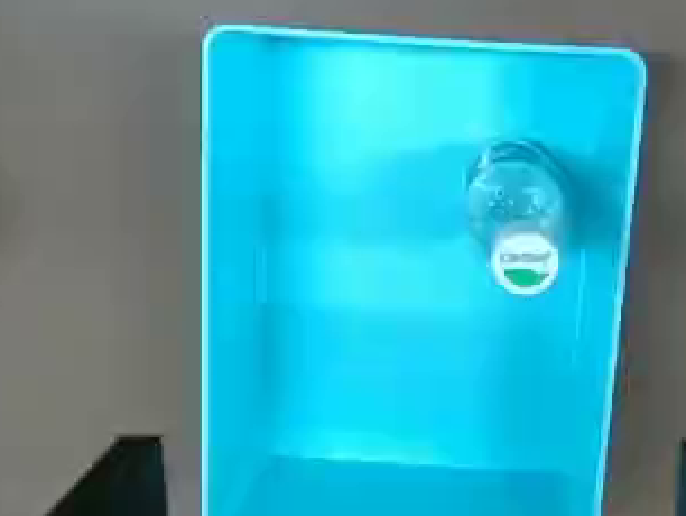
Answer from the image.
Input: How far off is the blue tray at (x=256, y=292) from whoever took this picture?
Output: 603 mm
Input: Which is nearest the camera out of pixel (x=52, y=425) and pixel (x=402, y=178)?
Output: pixel (x=402, y=178)
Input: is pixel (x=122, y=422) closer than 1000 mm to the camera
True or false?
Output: true
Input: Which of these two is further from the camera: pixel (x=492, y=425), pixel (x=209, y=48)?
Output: pixel (x=492, y=425)
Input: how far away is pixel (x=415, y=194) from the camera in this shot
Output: 586 mm
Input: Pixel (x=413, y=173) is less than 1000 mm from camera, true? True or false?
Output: true
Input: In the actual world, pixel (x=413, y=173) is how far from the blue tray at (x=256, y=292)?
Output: 132 mm
